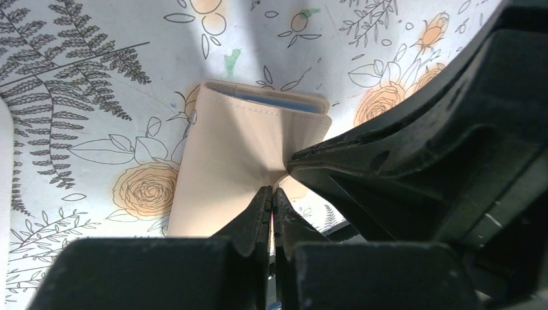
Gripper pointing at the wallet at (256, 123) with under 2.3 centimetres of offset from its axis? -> No
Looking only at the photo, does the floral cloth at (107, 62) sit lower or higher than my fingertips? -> Higher
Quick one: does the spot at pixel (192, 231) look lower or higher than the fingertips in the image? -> Lower
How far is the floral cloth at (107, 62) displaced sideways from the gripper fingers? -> Left 62 millimetres
